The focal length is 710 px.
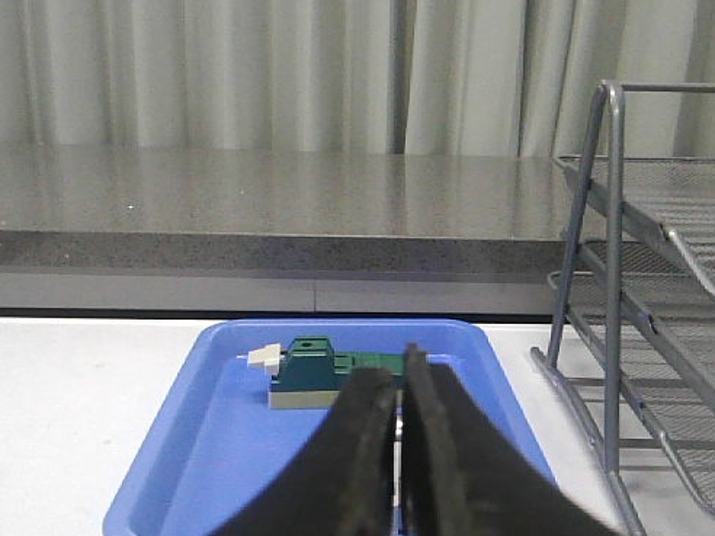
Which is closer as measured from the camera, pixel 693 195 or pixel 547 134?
pixel 693 195

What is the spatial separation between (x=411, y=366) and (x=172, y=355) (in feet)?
1.94

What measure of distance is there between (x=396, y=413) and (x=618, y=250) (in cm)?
38.8

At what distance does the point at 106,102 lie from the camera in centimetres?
131.1

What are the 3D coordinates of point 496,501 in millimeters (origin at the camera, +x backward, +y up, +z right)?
(-74, -24, 14)

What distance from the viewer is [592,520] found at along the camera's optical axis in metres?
0.07

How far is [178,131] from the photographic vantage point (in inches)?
51.59

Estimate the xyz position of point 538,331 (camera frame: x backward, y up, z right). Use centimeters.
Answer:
(-74.4, -6.7, 19.1)

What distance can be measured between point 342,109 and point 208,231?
2.029 feet

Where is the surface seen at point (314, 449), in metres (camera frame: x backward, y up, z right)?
(-0.092, -0.023, -0.005)

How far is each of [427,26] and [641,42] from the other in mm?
377

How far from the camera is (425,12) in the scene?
1210 millimetres

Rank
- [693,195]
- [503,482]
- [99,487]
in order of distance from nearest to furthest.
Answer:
[503,482]
[99,487]
[693,195]

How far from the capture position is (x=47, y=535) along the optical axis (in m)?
0.44

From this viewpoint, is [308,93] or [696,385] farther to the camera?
[308,93]

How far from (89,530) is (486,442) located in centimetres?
42.0

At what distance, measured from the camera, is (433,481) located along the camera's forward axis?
0.08 m

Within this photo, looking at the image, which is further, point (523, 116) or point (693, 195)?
point (523, 116)

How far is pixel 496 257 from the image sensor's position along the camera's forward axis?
2.435ft

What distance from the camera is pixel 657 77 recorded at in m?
1.23

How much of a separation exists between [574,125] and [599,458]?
0.89 metres

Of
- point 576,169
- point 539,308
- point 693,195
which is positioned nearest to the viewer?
point 576,169

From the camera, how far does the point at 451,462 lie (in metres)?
0.08
